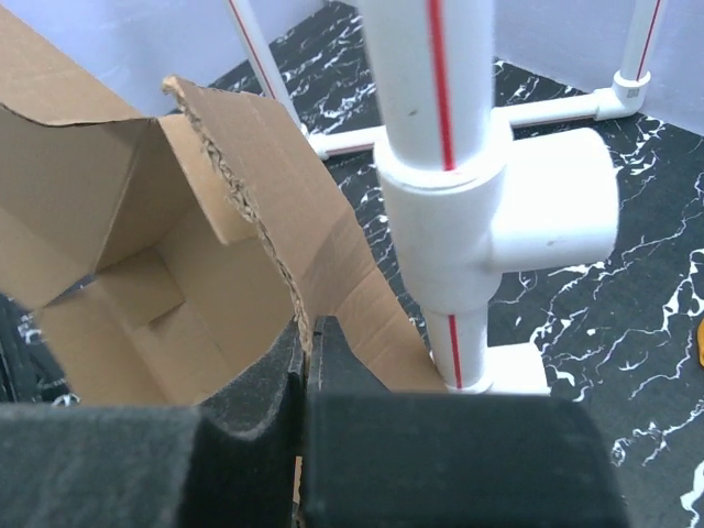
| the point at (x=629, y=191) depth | 19.1 inches |
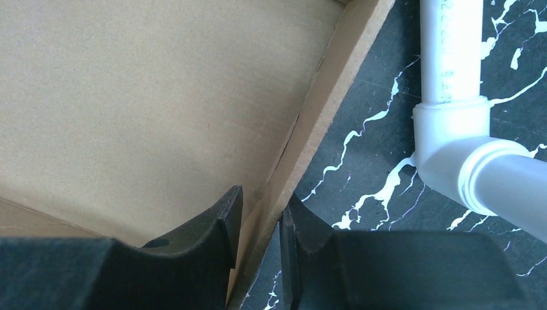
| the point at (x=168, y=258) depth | 1.7 inches |
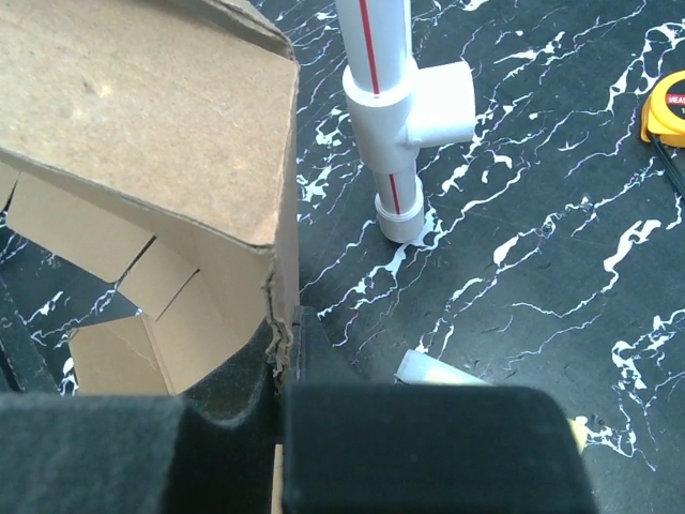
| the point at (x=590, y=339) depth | 12.5 inches |
